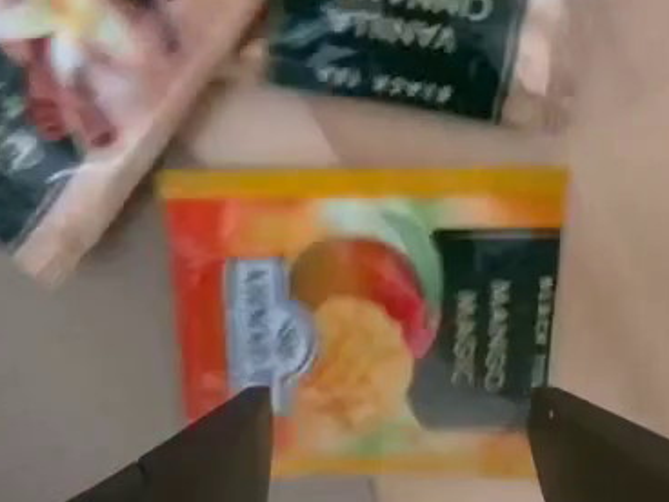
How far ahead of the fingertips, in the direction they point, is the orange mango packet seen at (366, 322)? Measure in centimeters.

1.2 centimeters

